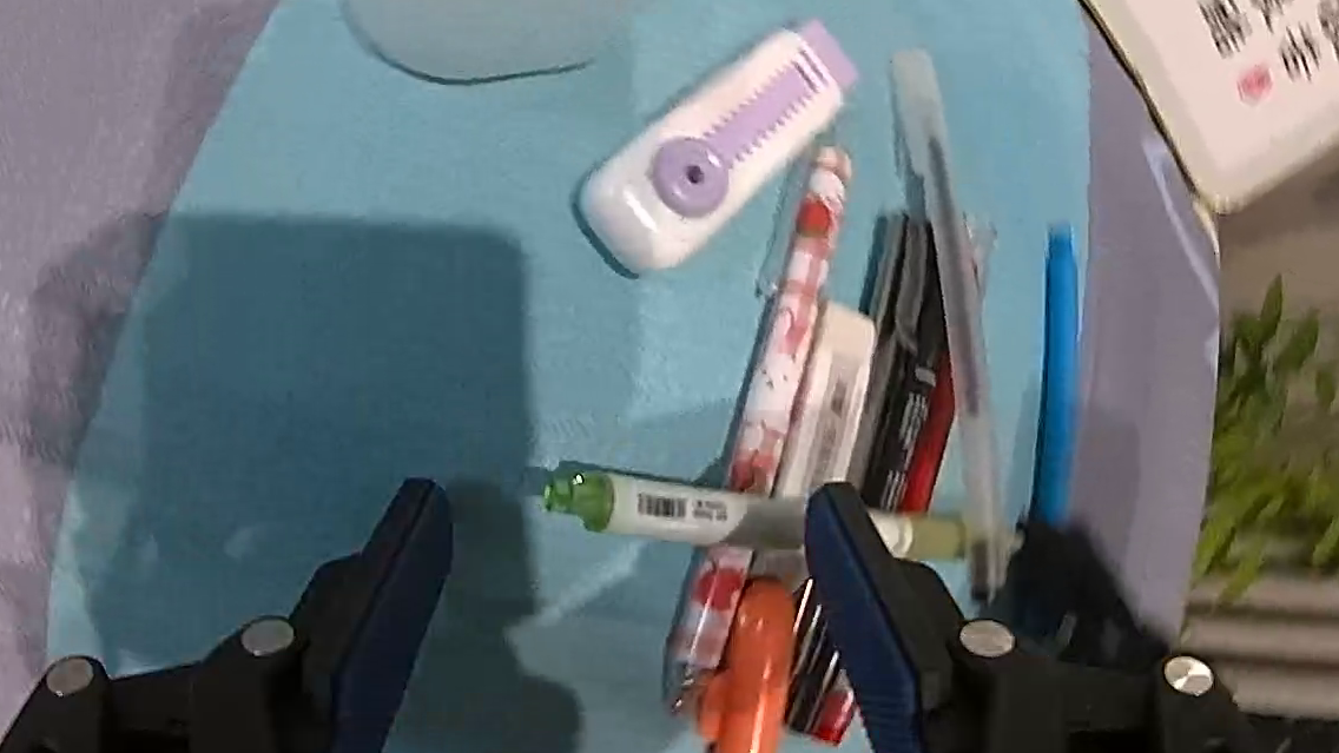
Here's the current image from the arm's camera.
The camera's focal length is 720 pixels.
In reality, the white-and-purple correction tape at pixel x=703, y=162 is 0.026 m wide.
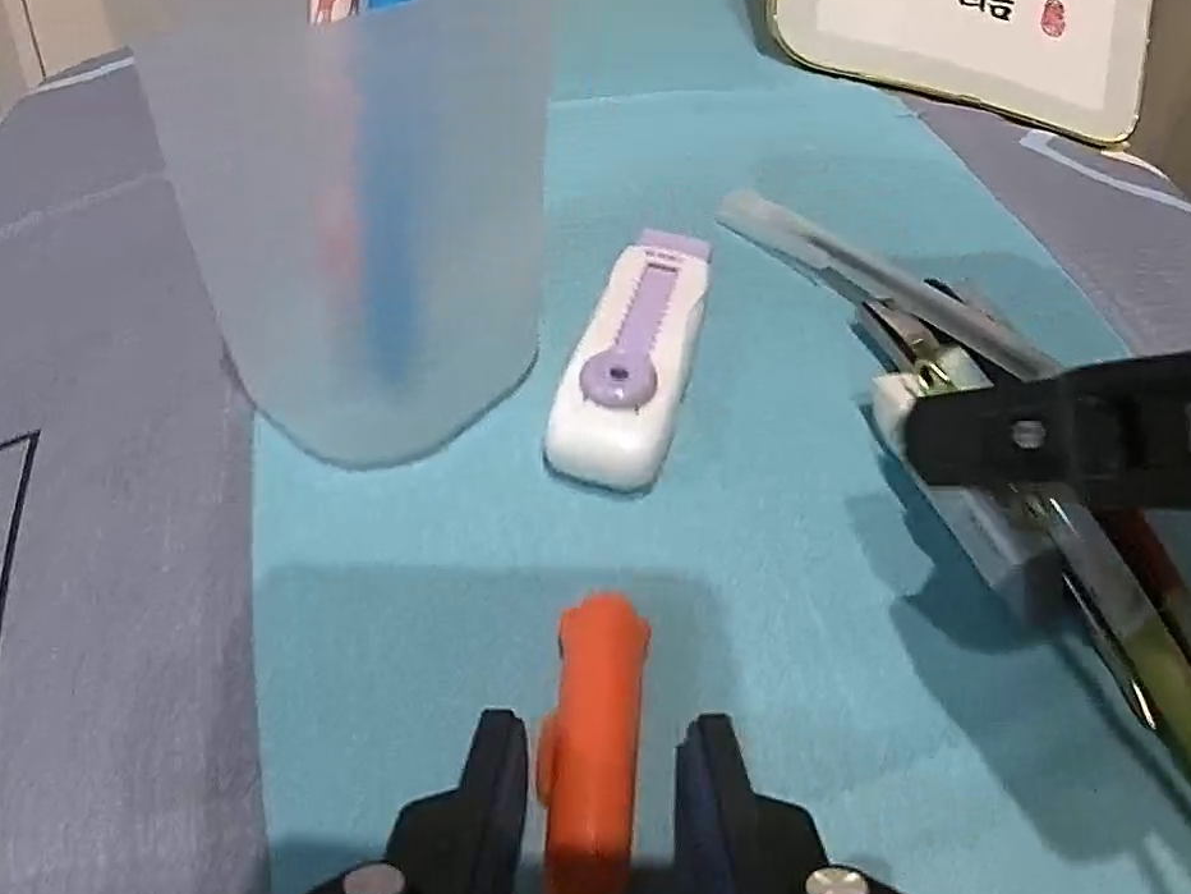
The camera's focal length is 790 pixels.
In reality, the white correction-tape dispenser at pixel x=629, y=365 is 0.024 m wide.
